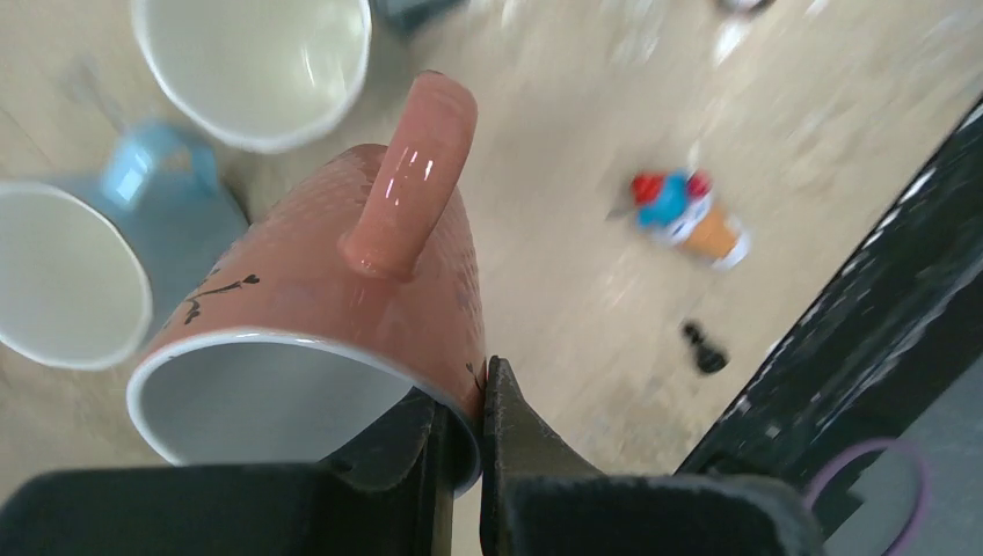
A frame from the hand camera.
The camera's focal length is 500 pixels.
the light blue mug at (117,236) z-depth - 21 cm.
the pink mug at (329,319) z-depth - 9 cm.
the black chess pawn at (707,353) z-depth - 31 cm.
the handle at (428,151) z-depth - 10 cm.
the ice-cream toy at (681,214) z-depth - 26 cm.
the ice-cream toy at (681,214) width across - 4 cm.
